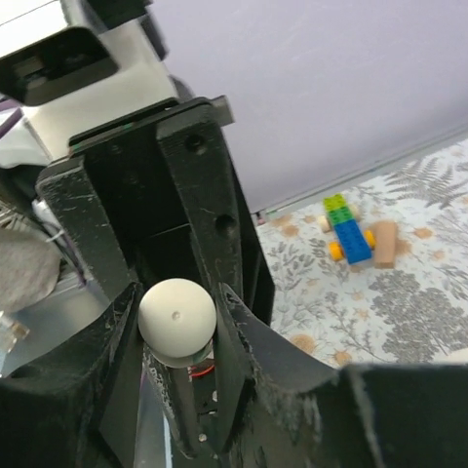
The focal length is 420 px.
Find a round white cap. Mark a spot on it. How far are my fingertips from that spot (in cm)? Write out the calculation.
Where the fingertips would meet: pixel (178, 290), depth ~ 14.9 cm
Round white cap: pixel (177, 311), depth ~ 12.1 cm
Ahead = object depth - fingertip depth = 12.1 - 14.9 = -2.8 cm
Right of the fingertips ~ 0.0 cm
Down from the fingertips ~ 0.3 cm
Total distance = sqrt(ahead**2 + right**2 + down**2) = sqrt((-2.8)**2 + 0.0**2 + 0.3**2) = 2.8 cm
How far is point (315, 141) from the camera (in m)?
0.76
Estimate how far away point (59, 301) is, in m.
0.86
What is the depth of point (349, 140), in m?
0.76
